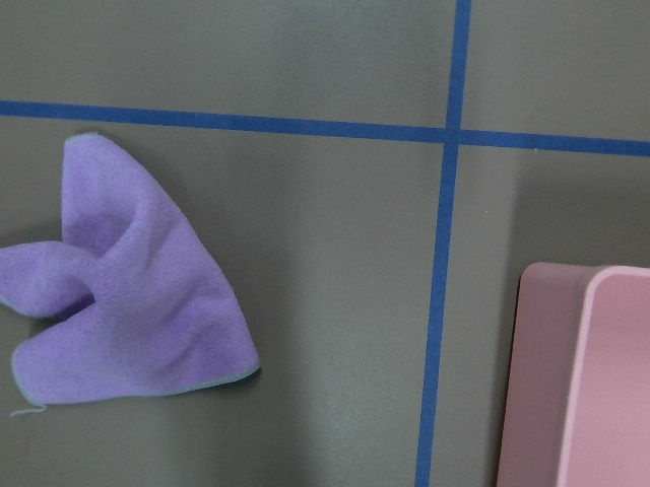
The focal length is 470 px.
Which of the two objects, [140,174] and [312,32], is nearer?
[140,174]

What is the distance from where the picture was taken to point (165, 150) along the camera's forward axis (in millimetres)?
322

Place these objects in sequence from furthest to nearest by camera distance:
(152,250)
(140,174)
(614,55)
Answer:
(614,55)
(140,174)
(152,250)

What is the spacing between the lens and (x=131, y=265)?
0.251 meters

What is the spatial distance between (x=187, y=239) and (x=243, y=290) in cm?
5.7

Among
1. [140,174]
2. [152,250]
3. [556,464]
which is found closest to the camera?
[556,464]

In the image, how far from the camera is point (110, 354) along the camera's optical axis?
0.873 ft

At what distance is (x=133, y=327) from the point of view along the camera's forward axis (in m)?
0.266

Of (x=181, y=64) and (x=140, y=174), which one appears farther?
(x=181, y=64)

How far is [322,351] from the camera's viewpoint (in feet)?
1.079

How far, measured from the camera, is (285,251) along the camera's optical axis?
12.78 inches

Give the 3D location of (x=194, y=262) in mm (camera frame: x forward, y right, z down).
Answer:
(291, -82, 13)

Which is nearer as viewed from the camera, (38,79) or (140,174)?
(140,174)

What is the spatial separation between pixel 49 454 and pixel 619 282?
41.9 cm

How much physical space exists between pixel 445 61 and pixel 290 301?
193 millimetres

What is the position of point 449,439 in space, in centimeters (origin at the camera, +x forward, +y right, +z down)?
(33.1, 8.7, 14.0)

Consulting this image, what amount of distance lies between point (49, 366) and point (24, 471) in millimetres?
112

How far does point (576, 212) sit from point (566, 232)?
15 millimetres

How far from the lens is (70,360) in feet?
0.910

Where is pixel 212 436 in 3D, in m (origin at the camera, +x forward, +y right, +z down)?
(0.336, -0.081, 0.139)

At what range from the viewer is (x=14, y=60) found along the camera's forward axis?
320mm

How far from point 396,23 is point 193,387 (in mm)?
281

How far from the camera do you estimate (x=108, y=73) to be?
320mm
